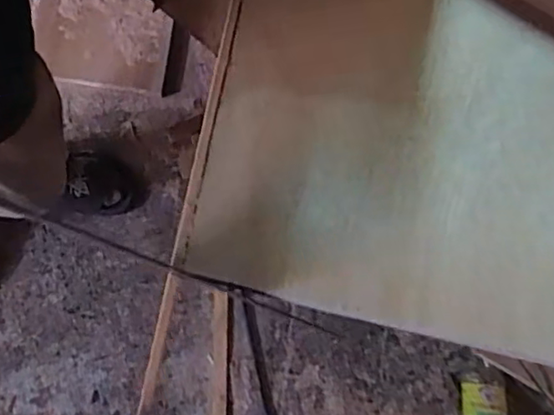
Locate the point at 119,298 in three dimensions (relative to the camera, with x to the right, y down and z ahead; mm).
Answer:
(-260, 148, 1027)

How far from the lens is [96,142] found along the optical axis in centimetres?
104.3

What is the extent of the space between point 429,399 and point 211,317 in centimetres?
36.1

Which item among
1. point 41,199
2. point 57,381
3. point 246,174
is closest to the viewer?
point 246,174

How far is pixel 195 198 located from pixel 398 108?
10.7 centimetres

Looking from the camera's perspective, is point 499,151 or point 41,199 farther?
point 41,199

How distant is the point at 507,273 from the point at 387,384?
82.5 centimetres

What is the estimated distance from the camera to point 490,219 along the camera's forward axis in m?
0.307

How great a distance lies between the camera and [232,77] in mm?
293

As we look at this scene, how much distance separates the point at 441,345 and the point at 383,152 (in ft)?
2.878

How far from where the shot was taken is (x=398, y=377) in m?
1.091

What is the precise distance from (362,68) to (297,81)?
0.035 m

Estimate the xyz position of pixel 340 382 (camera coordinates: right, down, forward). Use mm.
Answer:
(91, 270, 1072)

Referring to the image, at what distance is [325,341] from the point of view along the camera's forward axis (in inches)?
42.48

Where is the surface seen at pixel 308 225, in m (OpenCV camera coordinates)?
(0.012, 0.007, 0.290)

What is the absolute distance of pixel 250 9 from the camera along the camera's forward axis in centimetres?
30.2

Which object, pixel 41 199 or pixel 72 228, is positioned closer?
pixel 41 199

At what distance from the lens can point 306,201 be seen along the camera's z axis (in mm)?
292

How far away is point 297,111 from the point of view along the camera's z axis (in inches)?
11.72

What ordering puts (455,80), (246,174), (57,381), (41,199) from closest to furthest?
(246,174), (455,80), (41,199), (57,381)

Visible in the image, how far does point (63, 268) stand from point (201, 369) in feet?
0.901

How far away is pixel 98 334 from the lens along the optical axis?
1.011 metres
